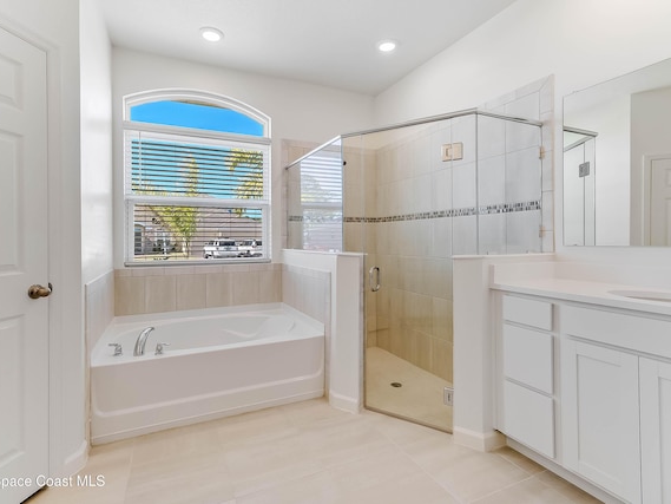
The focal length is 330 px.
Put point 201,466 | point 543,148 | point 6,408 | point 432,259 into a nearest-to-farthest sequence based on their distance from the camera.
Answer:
point 6,408, point 201,466, point 543,148, point 432,259

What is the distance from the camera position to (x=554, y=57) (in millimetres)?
2077

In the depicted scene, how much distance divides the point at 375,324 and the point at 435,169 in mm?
1281

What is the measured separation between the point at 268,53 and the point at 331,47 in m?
0.55

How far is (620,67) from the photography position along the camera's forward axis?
1.79 m

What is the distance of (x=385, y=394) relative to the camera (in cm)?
243

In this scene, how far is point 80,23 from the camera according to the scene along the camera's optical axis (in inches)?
63.9

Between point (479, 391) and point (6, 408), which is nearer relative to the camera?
point (6, 408)

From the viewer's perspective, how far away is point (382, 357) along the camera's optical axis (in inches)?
107

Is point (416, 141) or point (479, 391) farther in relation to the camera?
point (416, 141)

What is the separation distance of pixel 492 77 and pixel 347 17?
1.14 meters

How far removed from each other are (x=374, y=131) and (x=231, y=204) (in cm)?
151

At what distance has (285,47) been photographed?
272cm

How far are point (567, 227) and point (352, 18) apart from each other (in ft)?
6.64

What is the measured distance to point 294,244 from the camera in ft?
10.4

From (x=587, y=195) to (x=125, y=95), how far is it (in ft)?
11.2

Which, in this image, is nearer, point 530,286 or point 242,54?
point 530,286

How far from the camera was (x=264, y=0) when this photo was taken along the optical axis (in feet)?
7.13

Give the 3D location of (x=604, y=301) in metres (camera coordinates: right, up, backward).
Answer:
(1.08, -0.20, -1.37)

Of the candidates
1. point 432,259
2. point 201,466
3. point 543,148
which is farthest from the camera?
point 432,259

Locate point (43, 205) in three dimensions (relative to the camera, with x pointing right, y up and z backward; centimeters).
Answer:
(-134, 21, -145)

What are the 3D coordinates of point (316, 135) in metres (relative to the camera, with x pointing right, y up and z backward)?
(-0.20, 1.22, -3.42)

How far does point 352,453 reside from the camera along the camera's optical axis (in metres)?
1.78
